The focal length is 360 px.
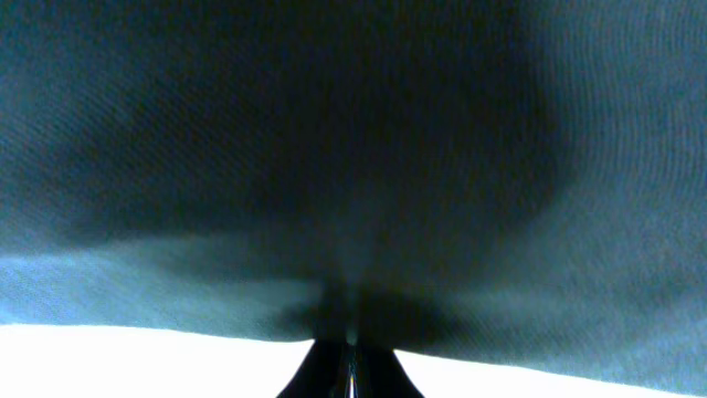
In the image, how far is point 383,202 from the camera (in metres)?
0.08

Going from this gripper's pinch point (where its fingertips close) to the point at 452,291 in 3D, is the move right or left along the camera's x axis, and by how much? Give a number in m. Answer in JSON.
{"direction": "right", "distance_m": 0.025}

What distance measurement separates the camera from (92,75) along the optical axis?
0.07 metres

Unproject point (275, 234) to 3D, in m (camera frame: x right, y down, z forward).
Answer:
(-0.017, 0.009, 0.084)

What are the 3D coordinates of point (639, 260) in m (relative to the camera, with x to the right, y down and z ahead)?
(0.069, 0.015, 0.085)

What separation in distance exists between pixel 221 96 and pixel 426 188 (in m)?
0.05

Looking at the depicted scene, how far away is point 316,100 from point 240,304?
5.7 centimetres

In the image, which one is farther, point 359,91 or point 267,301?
point 267,301

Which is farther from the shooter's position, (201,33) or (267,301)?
(267,301)

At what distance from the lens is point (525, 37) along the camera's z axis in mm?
67

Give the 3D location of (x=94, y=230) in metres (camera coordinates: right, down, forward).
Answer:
(-0.059, 0.008, 0.083)

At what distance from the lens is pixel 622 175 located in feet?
0.25

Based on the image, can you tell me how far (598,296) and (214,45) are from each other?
0.10m

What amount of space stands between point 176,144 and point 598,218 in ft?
0.31

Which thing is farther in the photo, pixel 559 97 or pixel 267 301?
pixel 267 301

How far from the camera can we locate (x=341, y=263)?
8.6 cm

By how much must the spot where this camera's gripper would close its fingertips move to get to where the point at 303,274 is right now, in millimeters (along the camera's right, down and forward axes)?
(-11, -16, -7)

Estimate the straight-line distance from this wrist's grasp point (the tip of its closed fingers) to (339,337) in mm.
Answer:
20

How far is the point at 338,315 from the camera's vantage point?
0.294ft

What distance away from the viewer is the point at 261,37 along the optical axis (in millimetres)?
67

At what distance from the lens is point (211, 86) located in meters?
0.07

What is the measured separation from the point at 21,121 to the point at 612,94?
0.12m

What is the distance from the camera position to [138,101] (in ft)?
0.24
